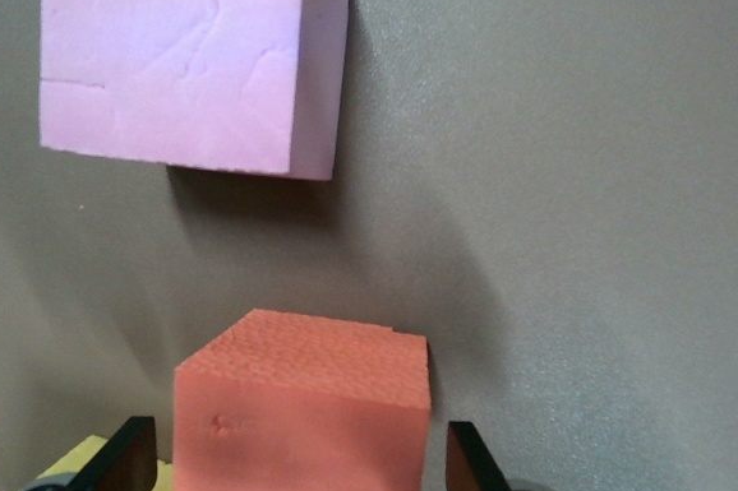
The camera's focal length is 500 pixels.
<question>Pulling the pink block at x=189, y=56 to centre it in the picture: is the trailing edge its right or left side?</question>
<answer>left</answer>
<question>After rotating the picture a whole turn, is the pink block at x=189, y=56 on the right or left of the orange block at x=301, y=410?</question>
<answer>left</answer>
